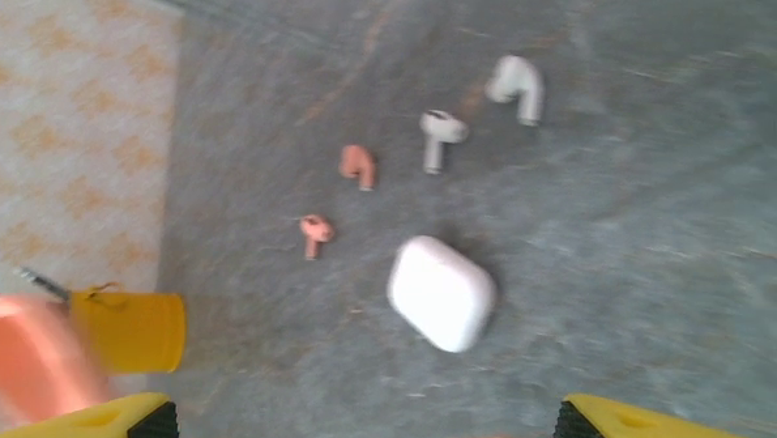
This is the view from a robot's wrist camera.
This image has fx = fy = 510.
To nudge the white earbud at pixel (517, 76) with the gripper, which way should the gripper head, right or left, from the camera's view? Return JSON. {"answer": "right"}
With the camera held level facing north, which way from centre lies the white earbud at pixel (517, 76), west or east? Return JSON. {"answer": "east"}
